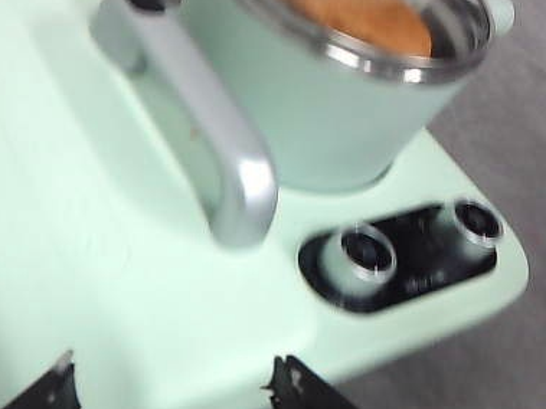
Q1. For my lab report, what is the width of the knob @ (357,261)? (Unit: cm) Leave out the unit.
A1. 3.3

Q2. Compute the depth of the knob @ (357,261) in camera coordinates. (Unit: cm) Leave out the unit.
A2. 30.7

